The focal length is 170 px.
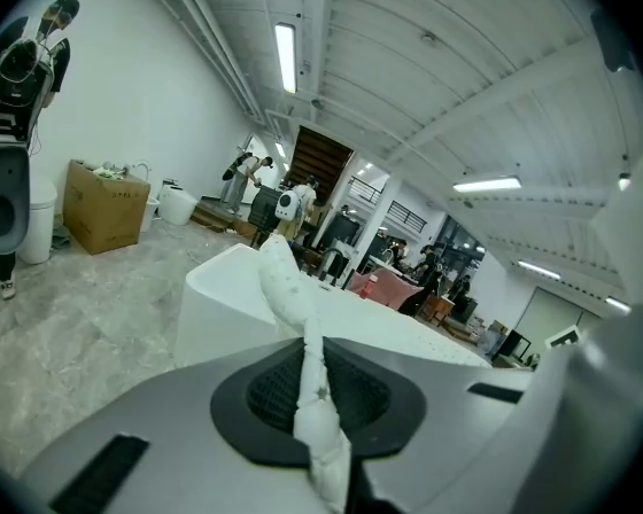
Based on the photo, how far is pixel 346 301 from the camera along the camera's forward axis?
121.6 centimetres

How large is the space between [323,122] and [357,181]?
1.777 metres

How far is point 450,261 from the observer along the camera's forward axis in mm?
4766

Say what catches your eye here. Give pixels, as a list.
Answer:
- ceiling strip lights (286, 54)
- bath mat (320, 427)

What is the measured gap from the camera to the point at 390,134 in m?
2.221

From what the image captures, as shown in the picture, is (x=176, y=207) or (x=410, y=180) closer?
(x=176, y=207)

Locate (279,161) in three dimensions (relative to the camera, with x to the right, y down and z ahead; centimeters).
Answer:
(-128.9, -301.5, 491.8)

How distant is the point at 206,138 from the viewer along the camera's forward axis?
2.386 m

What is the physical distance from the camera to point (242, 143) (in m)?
3.631

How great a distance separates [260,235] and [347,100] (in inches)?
109.91

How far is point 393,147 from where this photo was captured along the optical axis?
9.663 ft

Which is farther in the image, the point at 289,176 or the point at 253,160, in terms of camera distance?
the point at 289,176

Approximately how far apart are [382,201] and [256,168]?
108.61 inches

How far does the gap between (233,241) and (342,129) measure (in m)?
3.005

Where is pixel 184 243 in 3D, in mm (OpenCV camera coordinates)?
(-1747, -170, 1841)

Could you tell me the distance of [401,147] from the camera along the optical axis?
2645 mm

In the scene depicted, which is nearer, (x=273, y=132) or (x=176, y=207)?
(x=176, y=207)

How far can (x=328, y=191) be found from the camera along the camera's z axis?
170.32 inches
